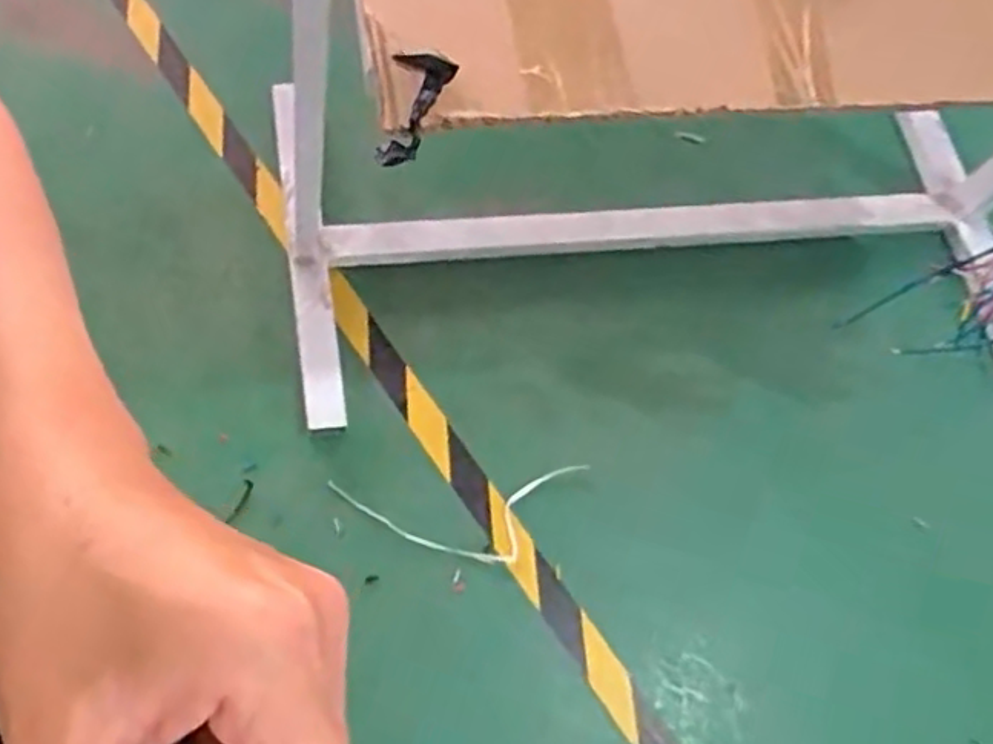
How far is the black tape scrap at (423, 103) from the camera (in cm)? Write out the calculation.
Edges: (427, 52), (410, 161)
Actual size ≈ 6.1 cm
Size in pixels = sqrt((427 - 410)^2 + (161 - 52)^2) = 110 px
Focal length ≈ 870 px
Distance from the camera = focal length * actual size / size in pixels = 870 * 6.1 / 110 = 48.2 cm
